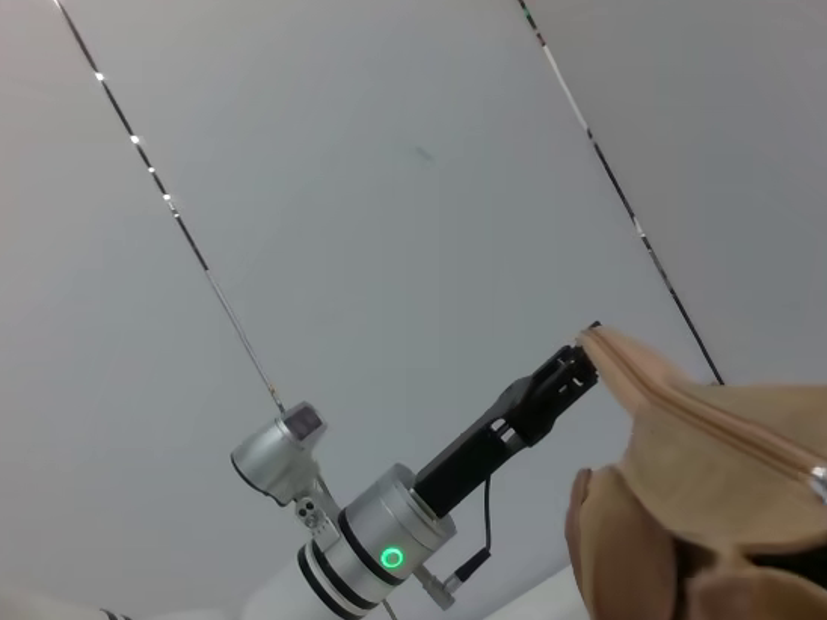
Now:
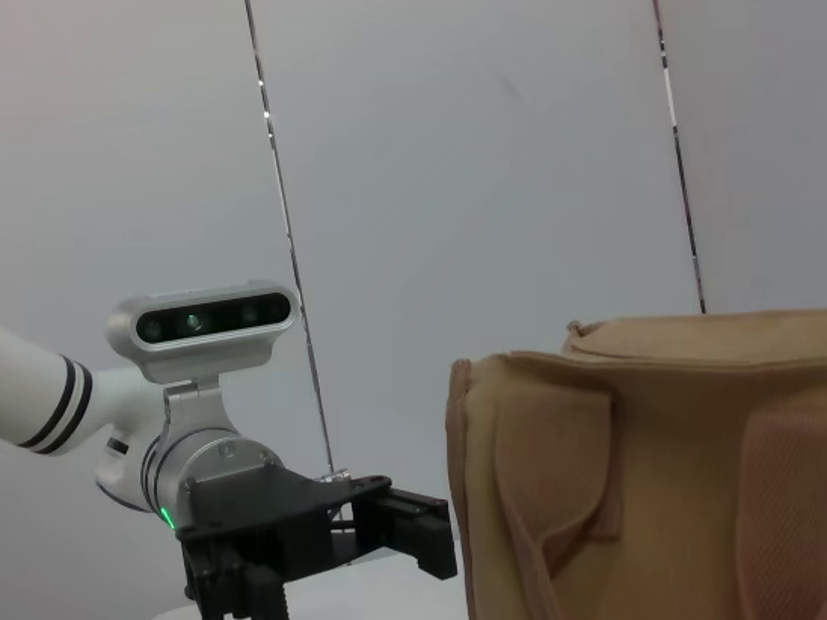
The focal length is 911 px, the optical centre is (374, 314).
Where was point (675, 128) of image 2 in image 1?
[592, 136]
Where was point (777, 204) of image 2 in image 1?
[711, 186]
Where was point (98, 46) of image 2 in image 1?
[16, 246]
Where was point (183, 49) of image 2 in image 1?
[97, 221]
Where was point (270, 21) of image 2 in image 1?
[172, 167]
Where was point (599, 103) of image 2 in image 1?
[511, 137]
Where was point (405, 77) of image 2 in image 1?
[317, 176]
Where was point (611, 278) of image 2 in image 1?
[577, 298]
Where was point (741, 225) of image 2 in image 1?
[684, 213]
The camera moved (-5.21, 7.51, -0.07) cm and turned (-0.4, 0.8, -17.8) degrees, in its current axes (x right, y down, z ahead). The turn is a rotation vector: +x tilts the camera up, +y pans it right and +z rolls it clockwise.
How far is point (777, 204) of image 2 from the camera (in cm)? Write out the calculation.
Match in image 1: (711, 186)
Lens distortion: small
Without the rotation = (711, 186) rotated by (0.4, -0.8, 17.8) degrees = (721, 287)
Parallax in y = 287 - 204 = 83 px
Pixels from centre = 287 - 314 = -27 px
Depth = (focal length * move down - pixels from centre * move ahead) / parallax = (911 * 7.51 - (-27) * (-0.07)) / 83 = (6841.61 - 1.89) / 83 = 6839.72 / 83 = 82.4 cm
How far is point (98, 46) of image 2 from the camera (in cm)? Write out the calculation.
Match in image 1: (16, 246)
Lens distortion: small
Without the rotation = (16, 246) rotated by (0.4, -0.8, 17.8) degrees = (40, 130)
Parallax in y = 130 - 46 = 84 px
Pixels from centre = 130 - 314 = -184 px
Depth = (focal length * move down - pixels from centre * move ahead) / parallax = (911 * 7.51 - (-184) * (-0.07)) / 84 = (6841.61 - 12.88) / 84 = 6828.73 / 84 = 81.3 cm
